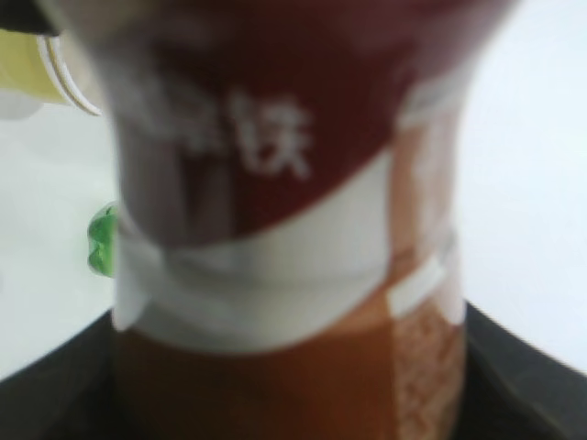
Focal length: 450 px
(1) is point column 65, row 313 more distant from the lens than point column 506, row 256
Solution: No.
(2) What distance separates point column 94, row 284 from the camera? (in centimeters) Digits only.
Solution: 38.1
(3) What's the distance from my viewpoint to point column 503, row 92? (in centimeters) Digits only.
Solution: 41.9
